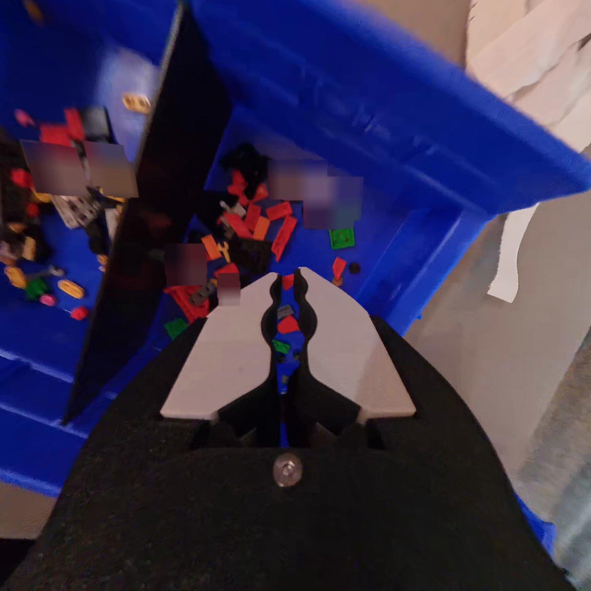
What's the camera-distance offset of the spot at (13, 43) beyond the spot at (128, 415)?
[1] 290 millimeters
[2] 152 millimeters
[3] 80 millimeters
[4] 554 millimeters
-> 3
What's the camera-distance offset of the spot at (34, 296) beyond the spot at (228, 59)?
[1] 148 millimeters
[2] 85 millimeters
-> 2
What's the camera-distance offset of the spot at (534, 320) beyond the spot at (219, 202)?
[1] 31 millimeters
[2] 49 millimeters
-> 2
